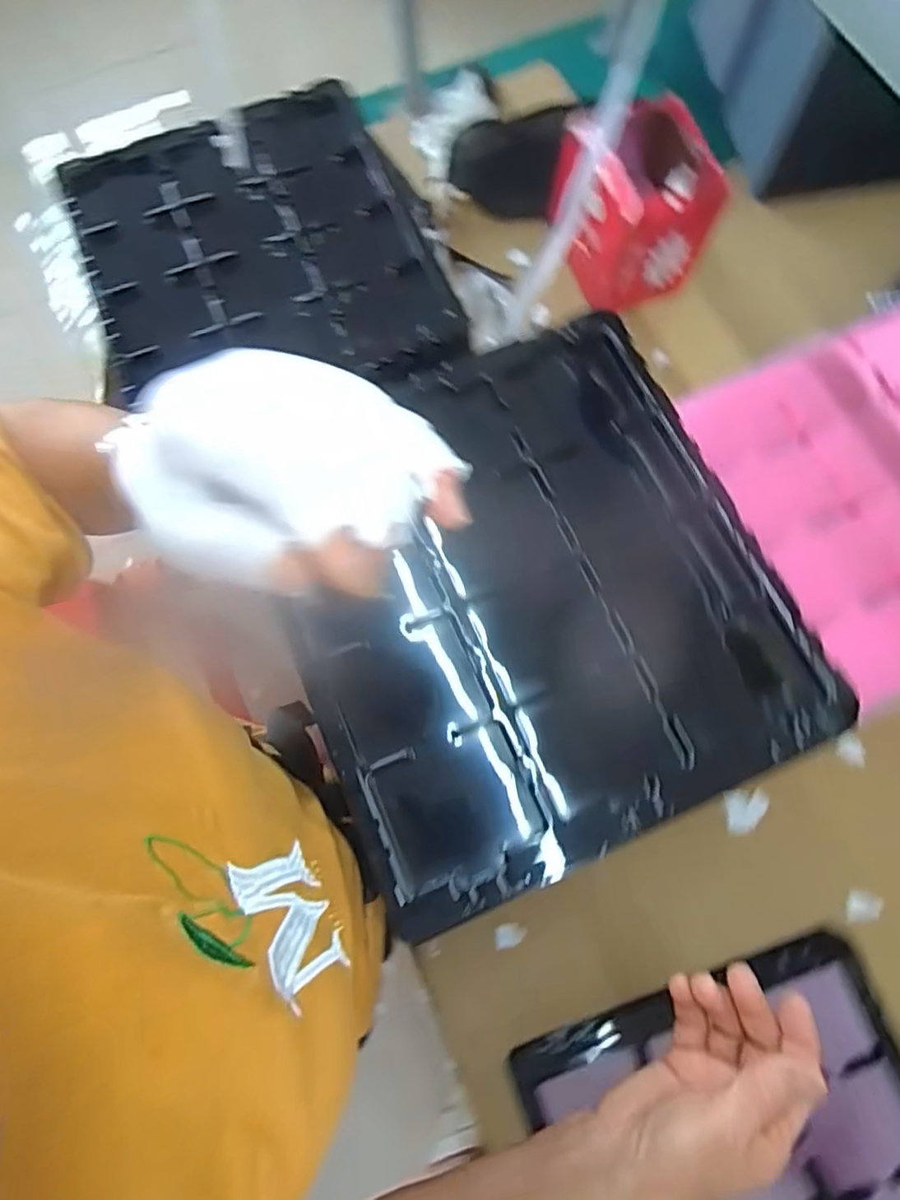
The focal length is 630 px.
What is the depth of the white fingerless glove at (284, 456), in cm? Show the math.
Opposite edges: (109, 466), (469, 466)
Actual span ≈ 11.7 cm
Apparent span = 469 − 109 = 360 px
Depth = focal length × actual span ÷ apparent span = 630 × 11.7 ÷ 360 = 20.5 cm
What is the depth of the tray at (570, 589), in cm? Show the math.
Opposite edges: (315, 721), (736, 507)
Actual span ≈ 33.8 cm
Apparent span = √((736 − 315)² + (721 − 507)²) = 472 px
Depth = focal length × actual span ÷ apparent span = 630 × 33.8 ÷ 472 = 45.1 cm
